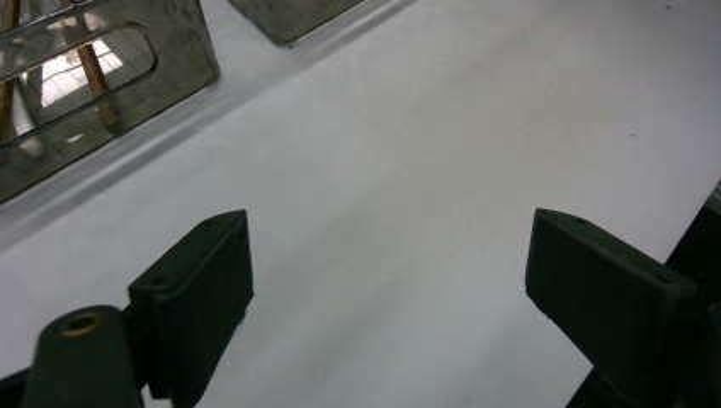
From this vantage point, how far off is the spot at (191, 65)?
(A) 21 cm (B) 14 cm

(A)

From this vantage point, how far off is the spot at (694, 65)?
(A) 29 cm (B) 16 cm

(A)

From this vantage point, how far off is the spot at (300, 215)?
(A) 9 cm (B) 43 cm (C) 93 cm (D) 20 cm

(D)

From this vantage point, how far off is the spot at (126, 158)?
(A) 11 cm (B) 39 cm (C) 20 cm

(C)

